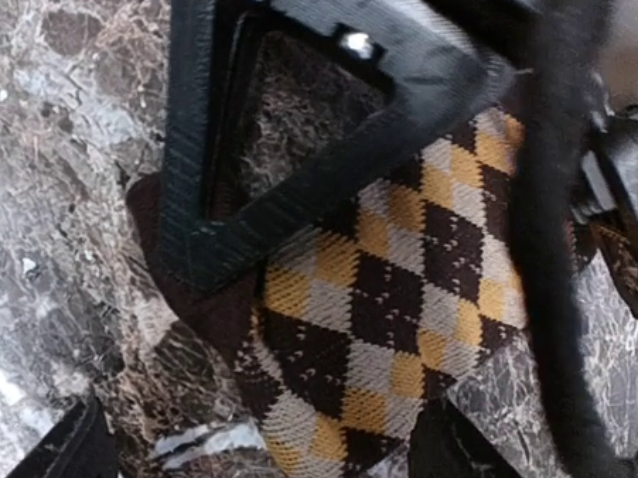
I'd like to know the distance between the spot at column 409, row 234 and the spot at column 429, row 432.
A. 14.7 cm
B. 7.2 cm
B
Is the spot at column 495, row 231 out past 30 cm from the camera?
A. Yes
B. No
B
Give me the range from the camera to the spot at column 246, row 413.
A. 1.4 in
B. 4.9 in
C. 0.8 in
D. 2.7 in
B
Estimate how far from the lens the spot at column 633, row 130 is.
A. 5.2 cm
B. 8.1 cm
B
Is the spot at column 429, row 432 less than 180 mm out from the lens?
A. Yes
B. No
A
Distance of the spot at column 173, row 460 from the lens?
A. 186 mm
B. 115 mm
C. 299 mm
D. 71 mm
B
